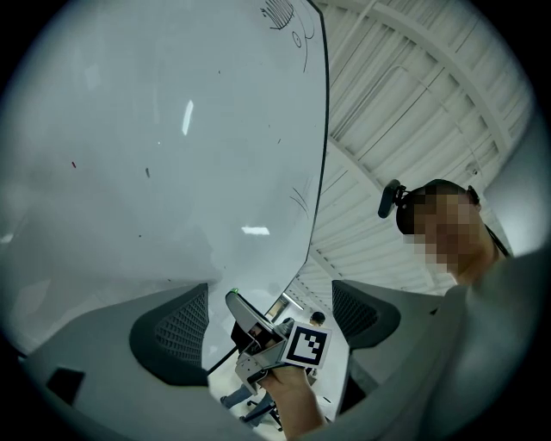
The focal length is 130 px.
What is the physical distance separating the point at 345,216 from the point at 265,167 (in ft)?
6.308

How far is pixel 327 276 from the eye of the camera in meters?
2.658

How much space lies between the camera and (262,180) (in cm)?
23.1

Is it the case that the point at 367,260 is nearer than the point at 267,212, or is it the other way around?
the point at 267,212

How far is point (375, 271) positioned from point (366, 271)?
0.185 meters

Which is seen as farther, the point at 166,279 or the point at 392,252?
the point at 392,252

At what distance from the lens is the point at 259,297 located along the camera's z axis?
0.452m

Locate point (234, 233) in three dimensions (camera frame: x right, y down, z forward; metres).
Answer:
(-0.073, 0.025, 0.225)

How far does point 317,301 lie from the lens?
12.936 feet

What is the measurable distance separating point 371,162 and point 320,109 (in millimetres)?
1374

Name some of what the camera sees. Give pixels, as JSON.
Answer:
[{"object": "whiteboard", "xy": [154, 146]}]

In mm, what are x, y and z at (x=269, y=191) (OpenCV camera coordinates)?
(-13, -57, 260)

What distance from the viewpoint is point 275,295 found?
0.642 meters

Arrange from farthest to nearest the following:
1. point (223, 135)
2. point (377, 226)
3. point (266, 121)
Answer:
1. point (377, 226)
2. point (266, 121)
3. point (223, 135)

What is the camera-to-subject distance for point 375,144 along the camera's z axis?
3.533 feet

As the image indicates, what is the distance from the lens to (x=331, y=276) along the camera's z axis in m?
2.585

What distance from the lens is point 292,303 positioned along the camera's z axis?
15.708 feet

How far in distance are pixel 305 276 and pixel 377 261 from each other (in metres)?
2.117
